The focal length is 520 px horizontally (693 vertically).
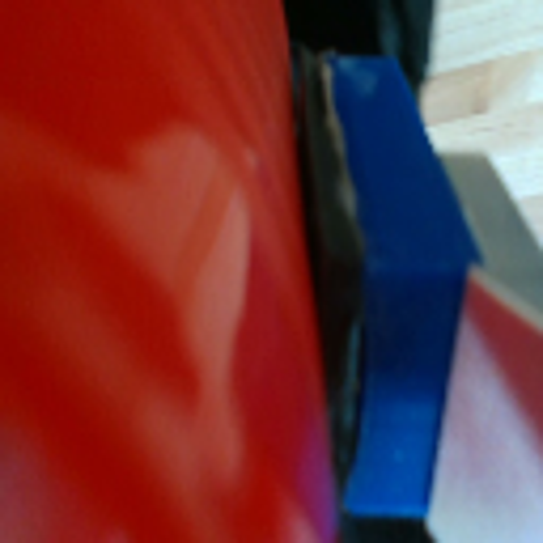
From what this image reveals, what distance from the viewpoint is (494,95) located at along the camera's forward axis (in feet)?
1.328
